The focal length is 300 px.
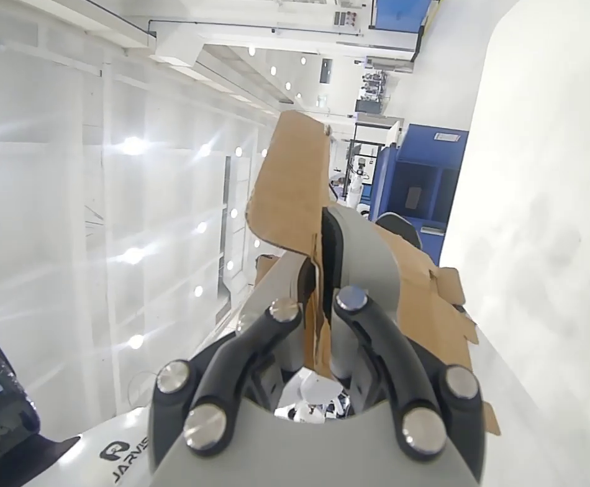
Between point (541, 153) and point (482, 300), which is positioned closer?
point (541, 153)

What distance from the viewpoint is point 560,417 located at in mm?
292

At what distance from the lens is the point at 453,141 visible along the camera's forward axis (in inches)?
42.64

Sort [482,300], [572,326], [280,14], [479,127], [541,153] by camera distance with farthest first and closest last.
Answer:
[280,14]
[479,127]
[482,300]
[541,153]
[572,326]

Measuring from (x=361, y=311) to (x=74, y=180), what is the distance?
15.407 ft

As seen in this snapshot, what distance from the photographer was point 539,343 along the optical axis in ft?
1.13

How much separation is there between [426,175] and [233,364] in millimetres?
1438

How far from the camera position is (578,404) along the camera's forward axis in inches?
10.72

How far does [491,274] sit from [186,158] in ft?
18.46

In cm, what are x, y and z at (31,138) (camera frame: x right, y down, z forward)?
(-297.8, -117.5, 329.0)

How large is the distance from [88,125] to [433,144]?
437.3cm

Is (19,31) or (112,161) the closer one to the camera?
(19,31)

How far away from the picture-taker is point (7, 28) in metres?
2.92

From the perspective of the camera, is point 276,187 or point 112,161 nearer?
point 276,187

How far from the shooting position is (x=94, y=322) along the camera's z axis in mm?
4178

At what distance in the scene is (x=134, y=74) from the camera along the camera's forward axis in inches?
170.79

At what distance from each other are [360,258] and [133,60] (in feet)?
18.18

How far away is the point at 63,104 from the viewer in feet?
11.60

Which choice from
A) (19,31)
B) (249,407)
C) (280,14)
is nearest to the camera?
(249,407)

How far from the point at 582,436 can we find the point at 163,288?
5544mm

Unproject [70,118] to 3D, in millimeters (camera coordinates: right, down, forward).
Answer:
(-2782, -1541, 3638)

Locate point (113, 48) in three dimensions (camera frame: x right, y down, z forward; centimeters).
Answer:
(-251.2, -269.7, 399.1)

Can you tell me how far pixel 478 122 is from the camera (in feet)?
2.14
